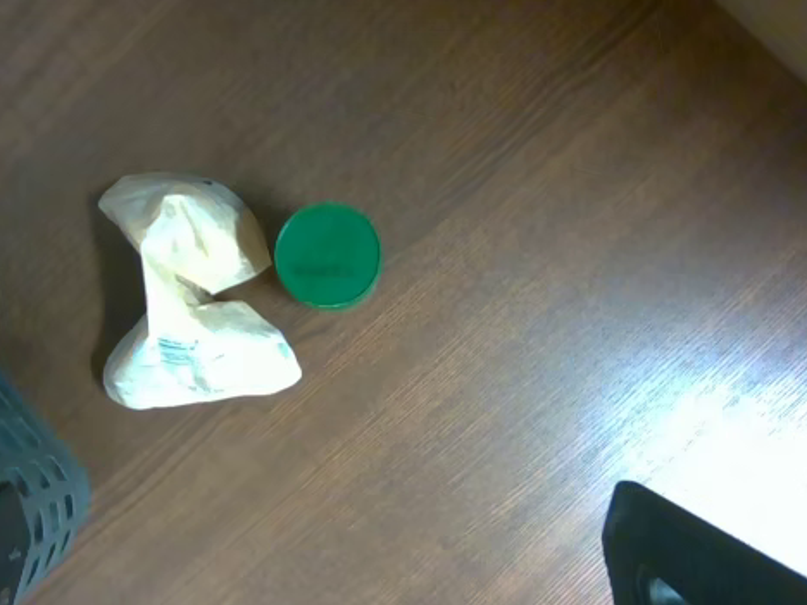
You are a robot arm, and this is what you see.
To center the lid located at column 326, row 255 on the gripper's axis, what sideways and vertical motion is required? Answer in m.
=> Move the gripper 0.002 m right and 0.044 m down.
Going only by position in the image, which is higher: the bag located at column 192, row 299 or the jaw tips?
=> In the image, the bag located at column 192, row 299 appears higher than the jaw tips.
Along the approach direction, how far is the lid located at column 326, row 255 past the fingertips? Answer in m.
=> The lid located at column 326, row 255: 0.257 m.
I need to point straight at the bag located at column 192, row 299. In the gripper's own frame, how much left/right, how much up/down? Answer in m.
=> The alignment correction needed for the bag located at column 192, row 299 in the gripper's frame is 0.089 m left and 0.082 m down.
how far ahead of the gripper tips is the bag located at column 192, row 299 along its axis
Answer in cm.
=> Close to 27.7 cm.
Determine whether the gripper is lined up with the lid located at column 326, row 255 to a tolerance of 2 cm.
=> No.
